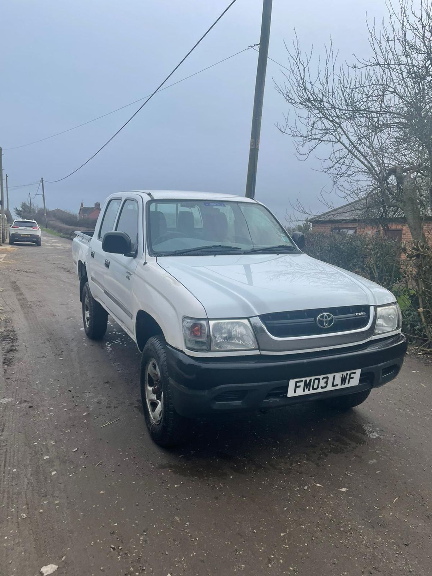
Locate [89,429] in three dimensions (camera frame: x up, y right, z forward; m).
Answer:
(-1.15, -1.03, 3.52)

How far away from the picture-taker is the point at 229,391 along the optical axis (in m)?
2.67

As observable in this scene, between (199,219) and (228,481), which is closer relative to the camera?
(228,481)

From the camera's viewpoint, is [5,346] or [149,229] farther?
[5,346]

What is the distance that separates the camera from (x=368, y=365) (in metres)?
3.05

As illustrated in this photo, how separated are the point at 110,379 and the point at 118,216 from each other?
180 cm

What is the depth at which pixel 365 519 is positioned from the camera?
100 inches

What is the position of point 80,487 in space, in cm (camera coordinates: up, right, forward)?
(-127, -86, 276)

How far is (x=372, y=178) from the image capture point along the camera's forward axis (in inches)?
406

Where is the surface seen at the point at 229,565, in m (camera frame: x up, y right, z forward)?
(-1.40, 0.07, 2.18)

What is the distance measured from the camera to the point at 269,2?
9539 millimetres

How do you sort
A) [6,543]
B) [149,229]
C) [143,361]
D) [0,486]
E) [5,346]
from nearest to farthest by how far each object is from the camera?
[6,543], [0,486], [143,361], [149,229], [5,346]

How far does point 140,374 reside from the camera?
11.1 ft

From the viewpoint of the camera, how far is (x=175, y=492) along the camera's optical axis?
273 centimetres

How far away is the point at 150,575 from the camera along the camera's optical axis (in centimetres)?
210

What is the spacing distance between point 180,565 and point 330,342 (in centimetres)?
157

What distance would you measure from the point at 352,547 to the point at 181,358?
140 cm

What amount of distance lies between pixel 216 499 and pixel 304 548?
1.99 ft

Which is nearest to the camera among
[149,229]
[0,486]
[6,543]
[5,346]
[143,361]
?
[6,543]

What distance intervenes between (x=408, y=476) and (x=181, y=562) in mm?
1700

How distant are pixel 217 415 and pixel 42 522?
116cm

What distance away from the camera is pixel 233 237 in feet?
13.9
